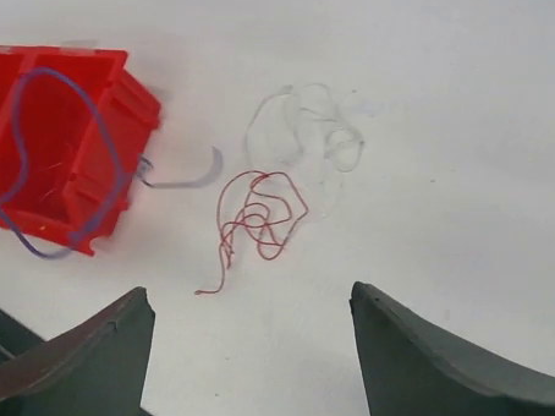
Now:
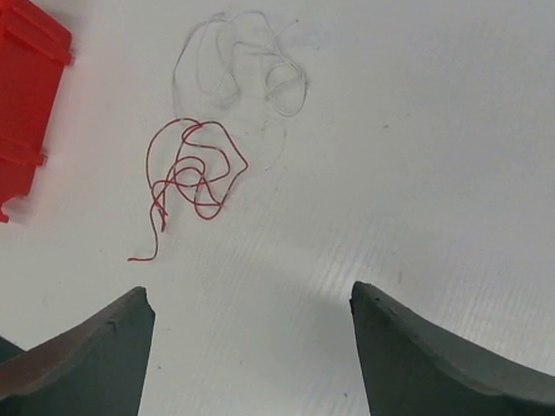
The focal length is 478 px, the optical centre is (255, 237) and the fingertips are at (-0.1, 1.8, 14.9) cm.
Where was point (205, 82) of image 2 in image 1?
[273, 142]
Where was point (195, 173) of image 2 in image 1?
[260, 219]
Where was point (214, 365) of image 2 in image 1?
[267, 394]
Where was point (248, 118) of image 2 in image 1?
[309, 172]
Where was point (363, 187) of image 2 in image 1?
[411, 234]
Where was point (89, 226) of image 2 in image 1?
[163, 262]
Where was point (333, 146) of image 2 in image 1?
[384, 197]
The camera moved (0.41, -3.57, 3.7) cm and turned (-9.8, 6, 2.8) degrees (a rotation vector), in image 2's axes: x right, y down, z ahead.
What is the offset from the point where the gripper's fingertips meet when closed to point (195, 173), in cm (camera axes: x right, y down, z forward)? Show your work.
Match in image 1: (260, 219)
Lens distortion: small
Corrected for the turn = (260, 219) rotated by (9.8, -6, -2.8) degrees = (206, 136)
Shift in y = 136 - 173 = -37 px
Pixels from centre = 136 - 237 = -101 px
Depth = (focal length * move down - pixels from centre * move ahead) / shift = (478 * (-3.57) - (-101) * 3.7) / (-37) = (-1706.46 - (-373.7)) / (-37) = -1332.76 / (-37) = 36.0 cm
Right of the camera = (x - centre x) * depth / focal length = (195 - 255) * 36.0 / 478 = -4.5 cm
Down from the camera = (y - centre y) * depth / focal length = (173 - 237) * 36.0 / 478 = -4.8 cm
Offset = (right, down, depth) - fingertips = (-4.5, -4.8, 36.0) - (-0.1, 1.8, 14.9) = (-4.4, -6.6, 21.1) cm
If I closed now, would that point be between the fingertips? no
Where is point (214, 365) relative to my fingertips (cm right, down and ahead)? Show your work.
Match in image 1: (267, 394)
Lens distortion: small
Corrected for the turn = (267, 394) rotated by (9.8, -6, -2.8) degrees = (223, 308)
Shift in y = 308 - 365 = -57 px
Pixels from centre = 308 - 237 = 71 px
Depth = (focal length * move down - pixels from centre * move ahead) / shift = (478 * (-3.57) - 71 * 3.7) / (-57) = (-1706.46 - 262.7) / (-57) = -1969.16 / (-57) = 34.5 cm
Right of the camera = (x - centre x) * depth / focal length = (214 - 255) * 34.5 / 478 = -3.0 cm
Down from the camera = (y - centre y) * depth / focal length = (365 - 237) * 34.5 / 478 = 9.2 cm
Offset = (right, down, depth) - fingertips = (-3.0, 9.2, 34.5) - (-0.1, 1.8, 14.9) = (-2.9, 7.4, 19.6) cm
If I closed now, would that point be between the fingertips? no
